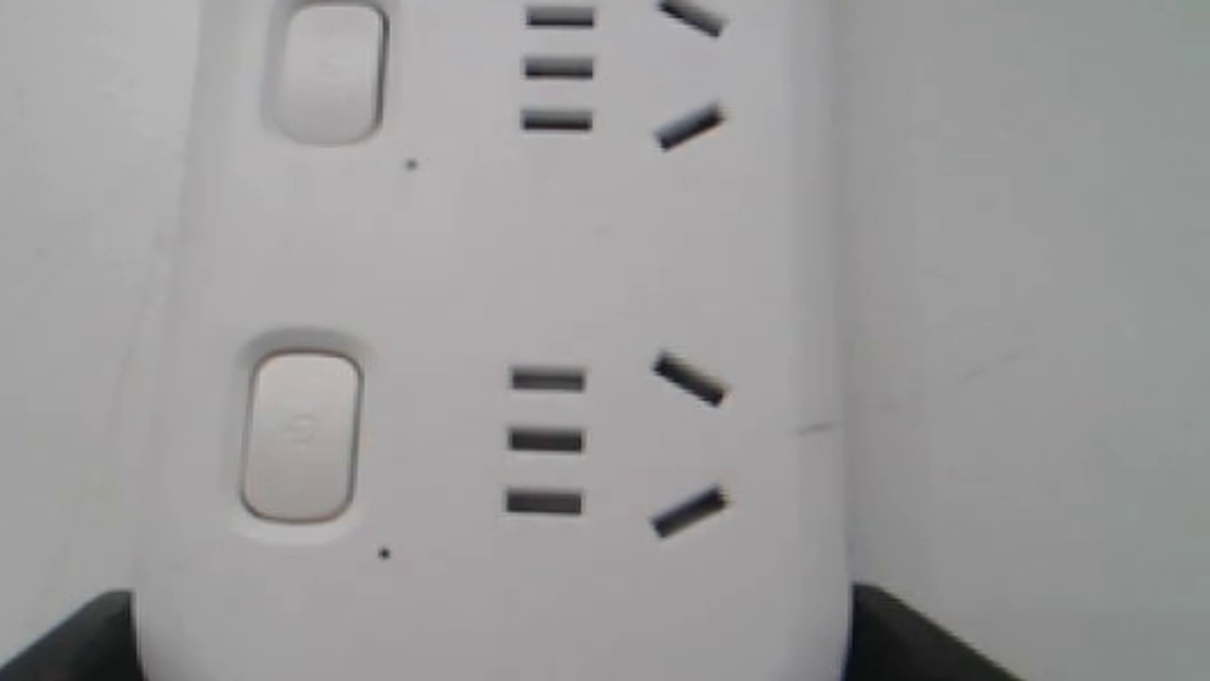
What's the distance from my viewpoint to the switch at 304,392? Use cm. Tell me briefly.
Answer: Relative to the camera, the switch at 304,392 sits at a depth of 10.0 cm.
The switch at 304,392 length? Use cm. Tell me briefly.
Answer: Taking its longest dimension, the switch at 304,392 measures about 1.5 cm.
